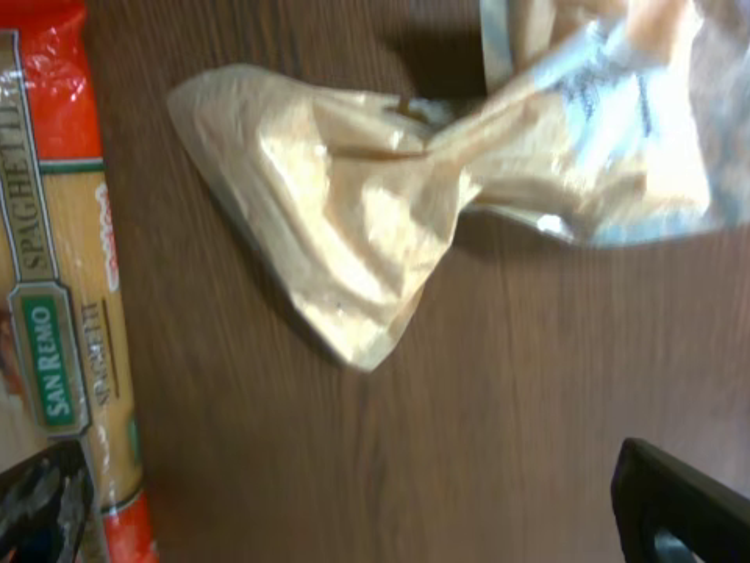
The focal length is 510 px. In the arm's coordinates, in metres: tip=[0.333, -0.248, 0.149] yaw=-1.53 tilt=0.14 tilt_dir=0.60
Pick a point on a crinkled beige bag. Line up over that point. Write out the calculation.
Crinkled beige bag: at (617, 149)
Going straight down, the gripper lands at: (379, 275)
Offset right in the picture ~ 0.078 m
Offset up in the picture ~ 0.054 m
Picture right, in the arm's axes = (cos(yaw), sin(yaw)) = (cos(-1.53), sin(-1.53)) = (0.041, -0.999)
Picture up, in the arm's axes = (-sin(yaw), cos(yaw)) = (0.999, 0.041)
Move = offset right * picture right + offset up * picture up = 0.078 * (0.041, -0.999) + 0.054 * (0.999, 0.041) = (0.057, -0.076) m
New position = tip + move = (0.333, -0.248) + (0.057, -0.076) = (0.390, -0.324) m
Length of the move = sqrt(0.057**2 + (-0.076)**2) = 0.095 m
Lined up before the move (within 0.02 m)? 0.095 >= 0.02, so no
